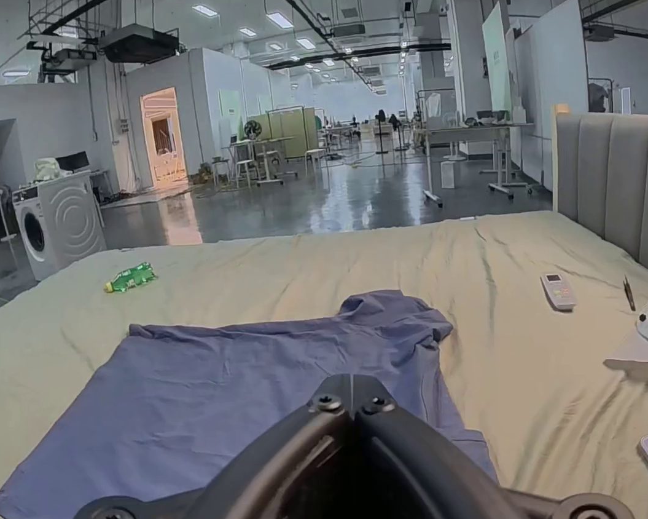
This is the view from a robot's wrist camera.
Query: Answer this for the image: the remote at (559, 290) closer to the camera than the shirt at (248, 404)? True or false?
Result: False
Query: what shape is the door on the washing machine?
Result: It's round.
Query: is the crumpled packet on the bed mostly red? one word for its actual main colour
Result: Green
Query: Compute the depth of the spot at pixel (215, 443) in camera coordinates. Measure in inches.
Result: Approx. 16.6 inches
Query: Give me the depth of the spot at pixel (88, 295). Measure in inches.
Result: Approx. 37.5 inches
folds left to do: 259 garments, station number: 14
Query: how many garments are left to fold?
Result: 259 garments
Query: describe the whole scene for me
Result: A gripper is over a bed with a cream sheet, where a blue-purple garment is laid out along with a crumpled green packet and a small white handheld device. Behind it is a big open room with a shiny grey floor, work tables, partitions and a white front-loading washer on the left.
